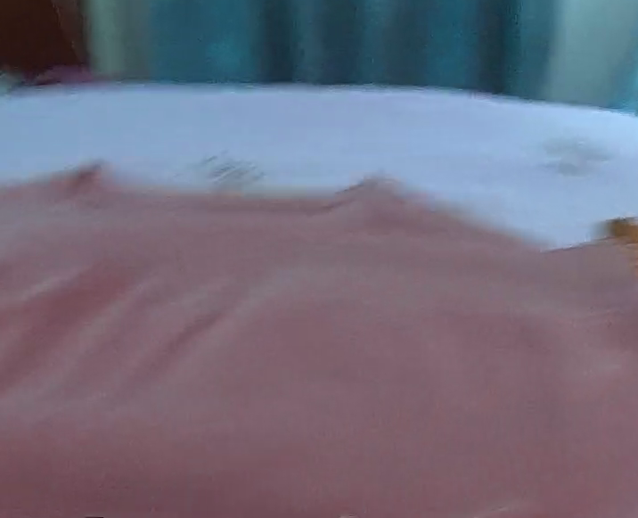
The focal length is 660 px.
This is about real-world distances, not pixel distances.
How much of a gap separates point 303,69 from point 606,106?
0.622 metres

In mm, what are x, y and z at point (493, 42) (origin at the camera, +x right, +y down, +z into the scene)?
(332, -413, 1164)

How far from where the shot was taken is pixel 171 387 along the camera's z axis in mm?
225

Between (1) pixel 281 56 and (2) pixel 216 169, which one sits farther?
(1) pixel 281 56

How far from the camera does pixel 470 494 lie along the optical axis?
7.35 inches

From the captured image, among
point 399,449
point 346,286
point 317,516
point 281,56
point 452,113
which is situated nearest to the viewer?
point 317,516

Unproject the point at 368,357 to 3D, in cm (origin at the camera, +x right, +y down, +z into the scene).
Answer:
(1.9, 3.7, 24.4)

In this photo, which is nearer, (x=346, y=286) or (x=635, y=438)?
(x=635, y=438)

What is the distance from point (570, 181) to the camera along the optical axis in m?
0.402

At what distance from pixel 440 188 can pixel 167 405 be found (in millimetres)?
229

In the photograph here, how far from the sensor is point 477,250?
12.56 inches

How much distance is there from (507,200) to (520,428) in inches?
7.51

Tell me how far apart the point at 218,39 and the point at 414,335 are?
1154mm

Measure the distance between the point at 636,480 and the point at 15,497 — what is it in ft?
0.660

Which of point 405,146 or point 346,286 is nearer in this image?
point 346,286

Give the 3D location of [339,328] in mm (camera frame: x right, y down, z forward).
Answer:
(8, 27, 260)

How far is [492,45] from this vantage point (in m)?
1.168

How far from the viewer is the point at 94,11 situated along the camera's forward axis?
1.343 m

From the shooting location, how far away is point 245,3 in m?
1.236

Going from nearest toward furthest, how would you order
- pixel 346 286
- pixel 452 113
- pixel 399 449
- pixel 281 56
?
pixel 399 449 → pixel 346 286 → pixel 452 113 → pixel 281 56

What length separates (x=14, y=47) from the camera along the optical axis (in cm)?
139.3

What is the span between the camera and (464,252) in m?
0.317

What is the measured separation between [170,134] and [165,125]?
0.078 ft
